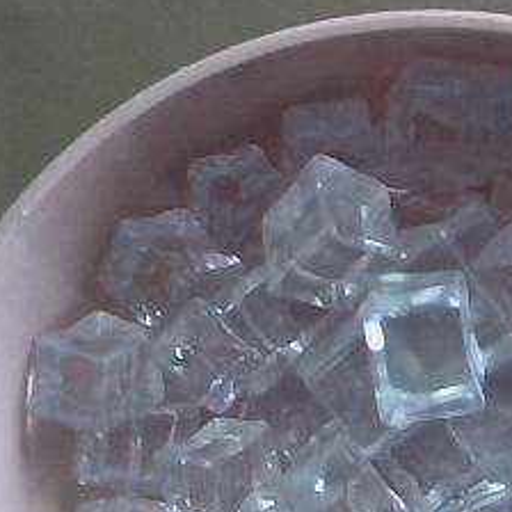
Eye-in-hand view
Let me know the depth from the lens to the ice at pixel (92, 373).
24.1 centimetres.
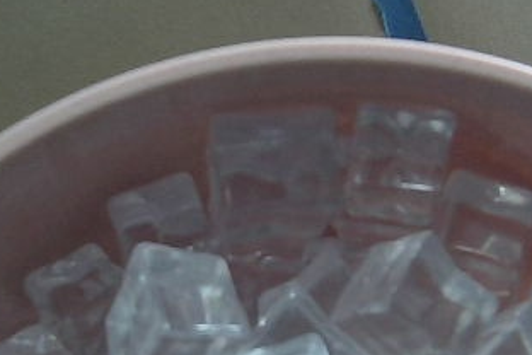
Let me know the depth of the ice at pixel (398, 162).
14.9 centimetres.
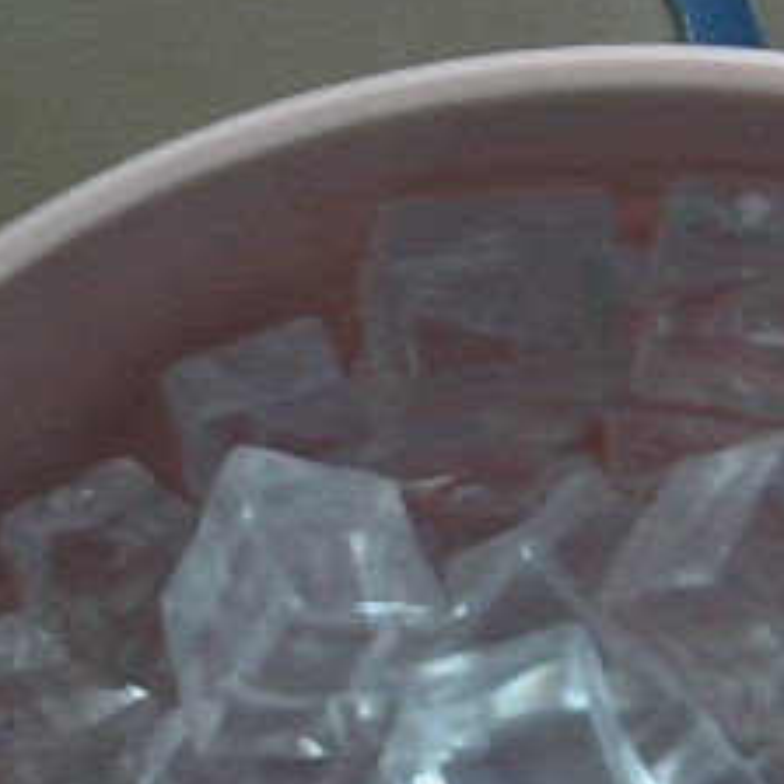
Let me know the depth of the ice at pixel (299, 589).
15.8 centimetres.
